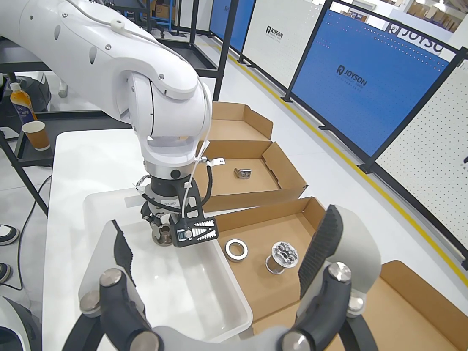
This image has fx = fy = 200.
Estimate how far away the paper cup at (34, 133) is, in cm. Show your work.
Real size ≈ 9.2 cm
Edge pixels: (31, 121), (39, 150)
Apparent size = √((39 - 31)² + (150 - 121)²) = 30 px
Depth = focal length × real size / apparent size = 200 × 9.2 / 30 = 61.3 cm
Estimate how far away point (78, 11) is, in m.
0.189
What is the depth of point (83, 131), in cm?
53.5
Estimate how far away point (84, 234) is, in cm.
38.2
